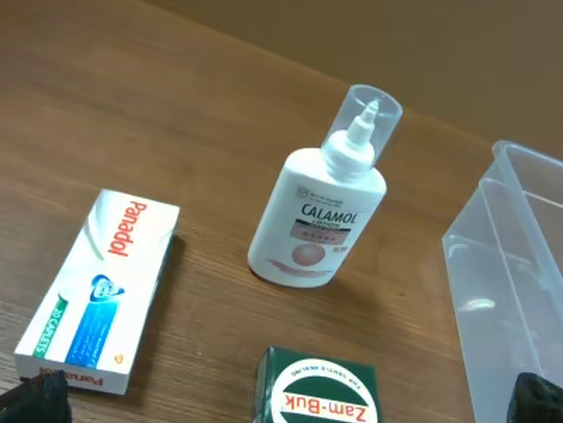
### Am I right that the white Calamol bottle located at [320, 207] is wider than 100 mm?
no

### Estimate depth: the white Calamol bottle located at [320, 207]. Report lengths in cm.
26.0

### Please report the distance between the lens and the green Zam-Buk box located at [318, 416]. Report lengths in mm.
224

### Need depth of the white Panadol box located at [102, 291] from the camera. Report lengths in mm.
234

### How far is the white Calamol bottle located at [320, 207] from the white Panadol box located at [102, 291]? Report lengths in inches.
4.9

